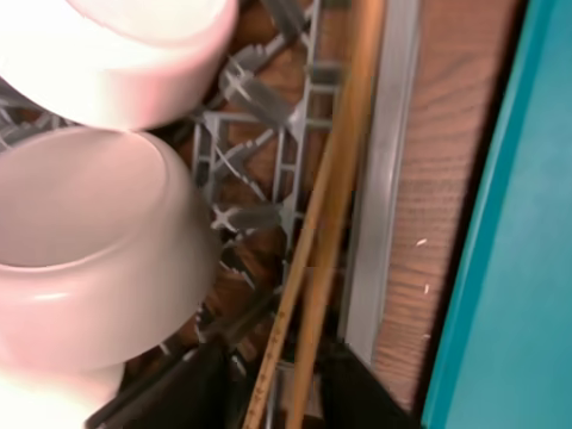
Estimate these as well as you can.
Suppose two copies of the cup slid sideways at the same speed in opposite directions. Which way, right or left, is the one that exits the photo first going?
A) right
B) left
B) left
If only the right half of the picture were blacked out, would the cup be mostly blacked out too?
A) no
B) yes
A) no
